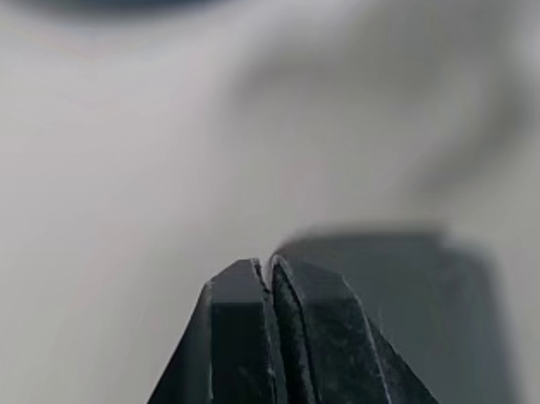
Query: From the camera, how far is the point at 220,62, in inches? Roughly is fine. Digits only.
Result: 12
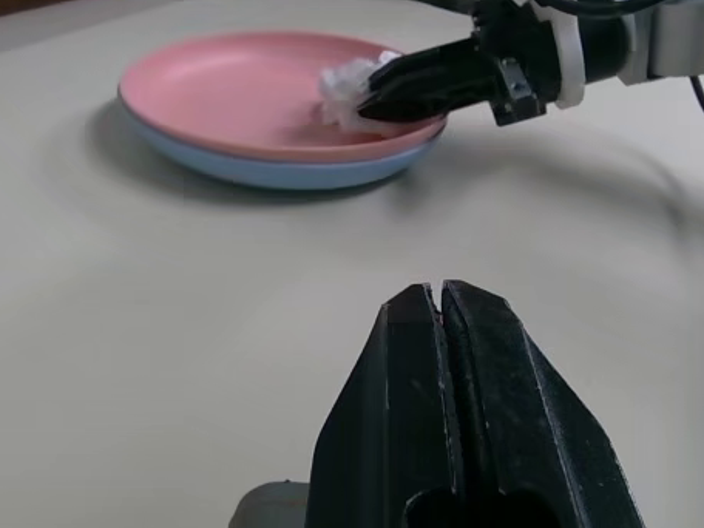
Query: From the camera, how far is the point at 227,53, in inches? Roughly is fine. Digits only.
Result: 17
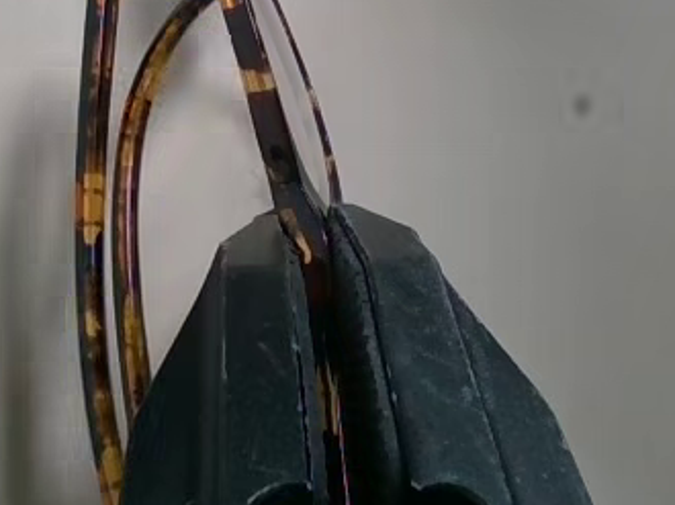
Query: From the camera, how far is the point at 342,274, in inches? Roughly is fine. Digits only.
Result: 3
